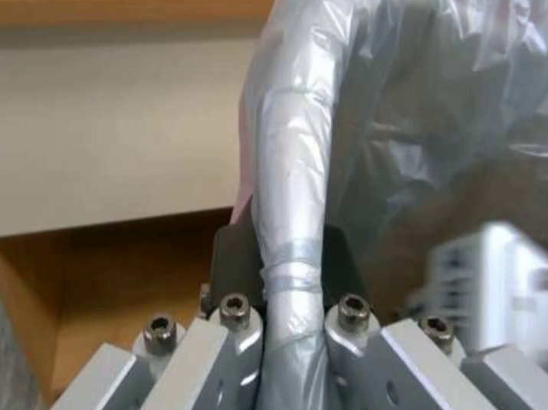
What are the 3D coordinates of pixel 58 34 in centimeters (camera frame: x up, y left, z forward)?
(8.7, 14.6, 24.0)

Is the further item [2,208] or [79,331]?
[79,331]

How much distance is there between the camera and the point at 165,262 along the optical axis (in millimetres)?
594

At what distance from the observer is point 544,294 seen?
12.0cm

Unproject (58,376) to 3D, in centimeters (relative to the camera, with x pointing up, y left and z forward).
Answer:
(-16.7, 27.8, 45.4)

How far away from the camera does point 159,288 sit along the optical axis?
0.562 meters

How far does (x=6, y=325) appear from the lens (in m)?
0.557

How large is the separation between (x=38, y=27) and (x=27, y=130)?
0.067m

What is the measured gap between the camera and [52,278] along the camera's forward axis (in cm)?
48.2

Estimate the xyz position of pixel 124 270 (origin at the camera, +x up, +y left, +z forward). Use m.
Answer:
(-0.078, 0.237, 0.571)

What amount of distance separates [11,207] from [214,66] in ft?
0.647

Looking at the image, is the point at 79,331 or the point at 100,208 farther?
the point at 79,331

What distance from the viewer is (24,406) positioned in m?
0.492

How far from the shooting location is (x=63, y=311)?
51.0 centimetres

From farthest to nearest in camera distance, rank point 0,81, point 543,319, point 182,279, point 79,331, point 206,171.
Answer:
point 182,279 → point 79,331 → point 206,171 → point 0,81 → point 543,319

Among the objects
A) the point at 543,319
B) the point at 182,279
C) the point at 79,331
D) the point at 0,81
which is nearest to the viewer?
the point at 543,319

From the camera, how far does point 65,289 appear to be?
1.744 feet

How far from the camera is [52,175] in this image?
0.296 metres

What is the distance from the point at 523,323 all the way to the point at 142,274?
0.538 meters

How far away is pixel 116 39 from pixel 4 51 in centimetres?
7.4

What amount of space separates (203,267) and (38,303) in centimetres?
24.5

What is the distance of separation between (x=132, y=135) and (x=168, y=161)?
36 millimetres
